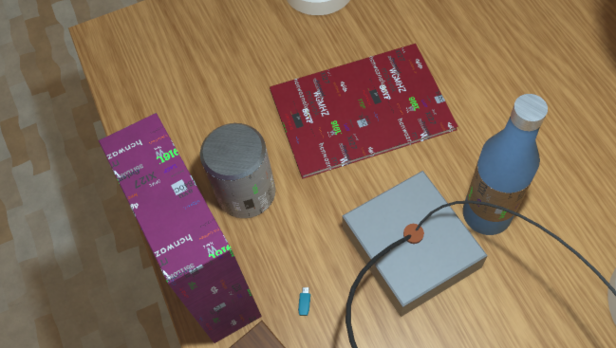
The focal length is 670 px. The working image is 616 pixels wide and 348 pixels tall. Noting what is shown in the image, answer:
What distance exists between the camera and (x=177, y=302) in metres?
0.784

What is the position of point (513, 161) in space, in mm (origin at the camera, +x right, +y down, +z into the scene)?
(202, -12, 657)

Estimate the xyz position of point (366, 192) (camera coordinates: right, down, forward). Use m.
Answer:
(0.073, 0.022, 0.835)

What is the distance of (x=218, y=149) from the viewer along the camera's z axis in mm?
749

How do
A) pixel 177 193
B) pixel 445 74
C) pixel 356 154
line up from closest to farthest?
pixel 177 193 < pixel 356 154 < pixel 445 74

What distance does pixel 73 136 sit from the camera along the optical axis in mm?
1850

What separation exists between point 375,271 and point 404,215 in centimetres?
7.2

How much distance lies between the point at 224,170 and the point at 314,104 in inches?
7.99

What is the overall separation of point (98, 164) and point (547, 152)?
128.9cm

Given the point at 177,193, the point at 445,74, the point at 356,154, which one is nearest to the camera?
the point at 177,193

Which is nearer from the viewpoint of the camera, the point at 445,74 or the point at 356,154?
the point at 356,154

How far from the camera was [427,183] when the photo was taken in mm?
787

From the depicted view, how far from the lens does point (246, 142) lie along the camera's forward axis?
2.464 feet

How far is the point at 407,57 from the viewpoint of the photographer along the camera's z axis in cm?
91.6

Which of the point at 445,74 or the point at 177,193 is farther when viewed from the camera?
the point at 445,74

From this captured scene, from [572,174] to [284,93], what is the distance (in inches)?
15.15

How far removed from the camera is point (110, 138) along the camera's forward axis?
645 mm

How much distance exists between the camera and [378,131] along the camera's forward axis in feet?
2.835

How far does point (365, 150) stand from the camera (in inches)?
33.55

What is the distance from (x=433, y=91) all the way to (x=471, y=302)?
0.286 meters

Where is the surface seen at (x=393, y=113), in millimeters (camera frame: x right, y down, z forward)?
(112, -80, 876)

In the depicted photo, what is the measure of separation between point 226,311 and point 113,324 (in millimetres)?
995
